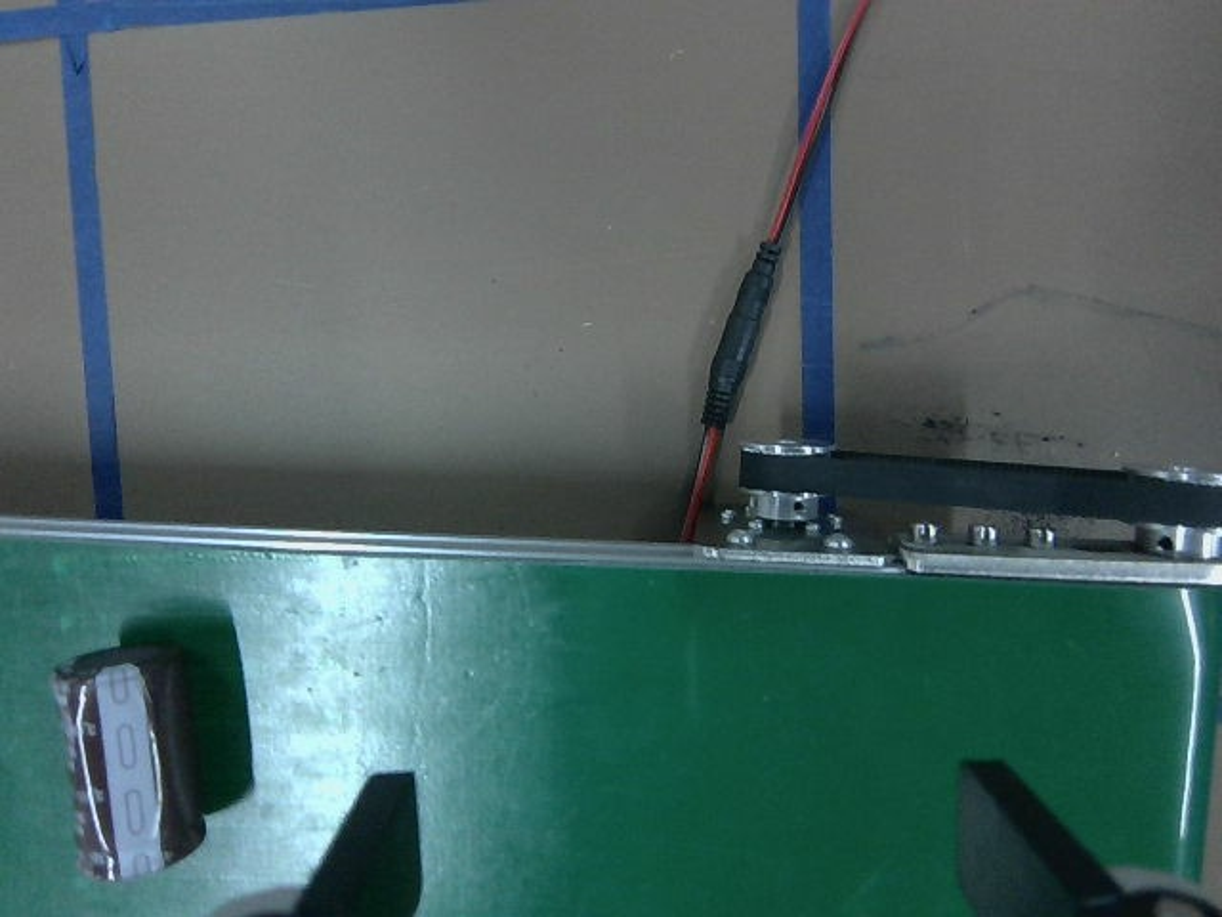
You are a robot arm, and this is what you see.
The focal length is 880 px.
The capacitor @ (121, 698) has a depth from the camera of 233 millimeters.
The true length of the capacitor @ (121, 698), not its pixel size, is 61 millimeters.
